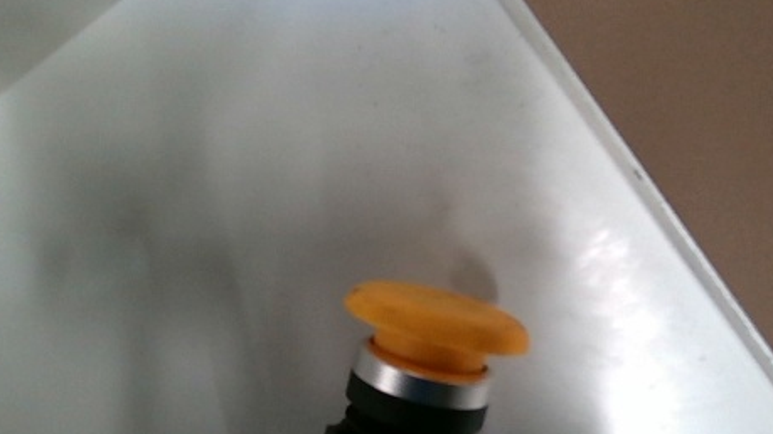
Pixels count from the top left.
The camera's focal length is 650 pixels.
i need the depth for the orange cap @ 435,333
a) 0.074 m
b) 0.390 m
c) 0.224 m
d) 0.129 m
d)
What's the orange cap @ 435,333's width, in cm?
1.8 cm
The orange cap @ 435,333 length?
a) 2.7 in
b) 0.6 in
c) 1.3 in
c)
